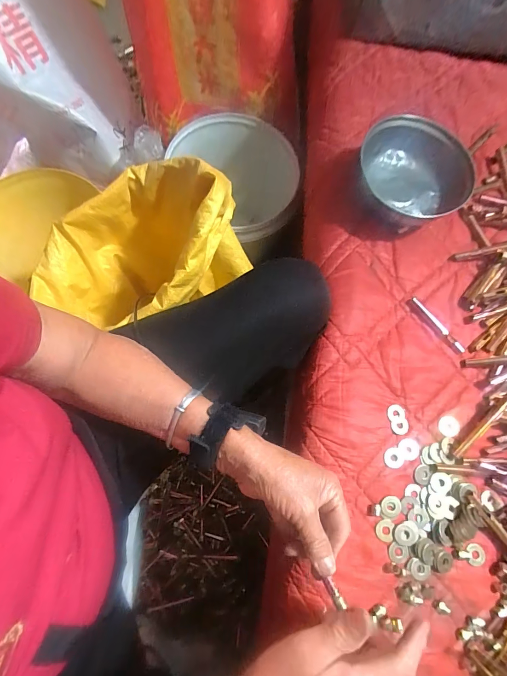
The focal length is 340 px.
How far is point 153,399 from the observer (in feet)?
1.010

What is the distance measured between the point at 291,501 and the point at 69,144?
3.027 ft

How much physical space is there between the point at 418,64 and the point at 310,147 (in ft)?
0.711

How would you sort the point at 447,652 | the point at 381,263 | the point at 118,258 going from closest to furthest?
the point at 447,652
the point at 381,263
the point at 118,258

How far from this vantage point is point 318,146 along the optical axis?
0.549 meters

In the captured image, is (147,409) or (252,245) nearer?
(147,409)

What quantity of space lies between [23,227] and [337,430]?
2.608 feet

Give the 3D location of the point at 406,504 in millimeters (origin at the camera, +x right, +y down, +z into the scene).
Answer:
(165, 183, 353)

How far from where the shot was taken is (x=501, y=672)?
0.299 meters

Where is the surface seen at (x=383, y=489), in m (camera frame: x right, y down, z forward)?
(0.141, 0.169, 0.357)

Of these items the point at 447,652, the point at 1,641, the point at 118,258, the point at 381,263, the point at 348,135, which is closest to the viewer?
the point at 1,641

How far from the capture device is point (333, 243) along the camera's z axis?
0.458 m

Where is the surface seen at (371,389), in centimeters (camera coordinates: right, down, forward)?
(13.7, 6.4, 39.4)

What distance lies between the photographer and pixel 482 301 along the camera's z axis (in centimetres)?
43.8

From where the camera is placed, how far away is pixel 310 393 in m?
0.397

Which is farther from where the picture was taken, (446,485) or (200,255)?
(200,255)

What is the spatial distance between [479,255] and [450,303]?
74mm

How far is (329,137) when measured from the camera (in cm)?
55.2

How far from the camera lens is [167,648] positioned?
0.577m

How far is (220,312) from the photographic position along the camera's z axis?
1.300 ft

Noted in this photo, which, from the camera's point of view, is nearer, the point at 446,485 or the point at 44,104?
the point at 446,485

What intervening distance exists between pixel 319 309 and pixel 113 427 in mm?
278

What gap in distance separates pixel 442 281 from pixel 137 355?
390mm
